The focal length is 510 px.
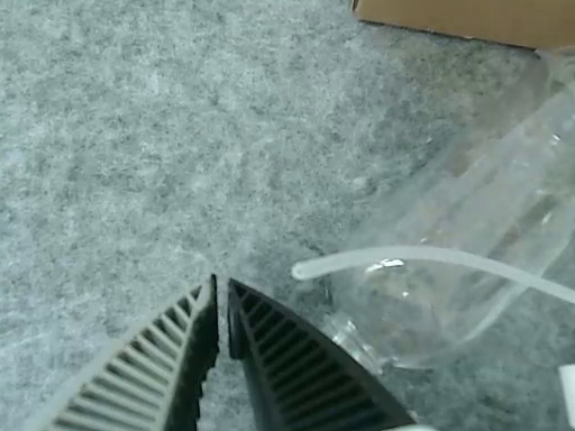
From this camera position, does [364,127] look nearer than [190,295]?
No

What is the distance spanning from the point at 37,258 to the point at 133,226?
32 millimetres

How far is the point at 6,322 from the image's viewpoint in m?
0.16

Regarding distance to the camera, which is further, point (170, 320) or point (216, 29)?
point (216, 29)

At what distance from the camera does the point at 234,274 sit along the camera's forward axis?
160 mm

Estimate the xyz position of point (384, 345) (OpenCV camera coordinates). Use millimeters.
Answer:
(29, 39, 151)

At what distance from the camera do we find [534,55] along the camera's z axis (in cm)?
18.0

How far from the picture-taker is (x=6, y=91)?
0.18 metres

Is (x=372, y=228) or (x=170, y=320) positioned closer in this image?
(x=170, y=320)

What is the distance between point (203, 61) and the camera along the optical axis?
179mm

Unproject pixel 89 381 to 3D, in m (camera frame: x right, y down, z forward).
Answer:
(-0.036, 0.030, 0.090)

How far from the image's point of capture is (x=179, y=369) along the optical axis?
0.10m

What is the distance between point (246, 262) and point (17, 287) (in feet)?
0.24

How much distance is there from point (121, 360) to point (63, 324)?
0.07 meters

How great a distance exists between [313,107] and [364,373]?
10.3cm

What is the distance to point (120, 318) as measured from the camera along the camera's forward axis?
0.16 meters

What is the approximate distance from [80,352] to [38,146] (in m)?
0.07

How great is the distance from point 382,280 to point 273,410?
74mm

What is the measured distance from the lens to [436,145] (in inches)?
6.73

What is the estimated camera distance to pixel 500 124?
167 millimetres

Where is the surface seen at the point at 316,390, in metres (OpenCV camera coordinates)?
(0.005, 0.032, 0.091)
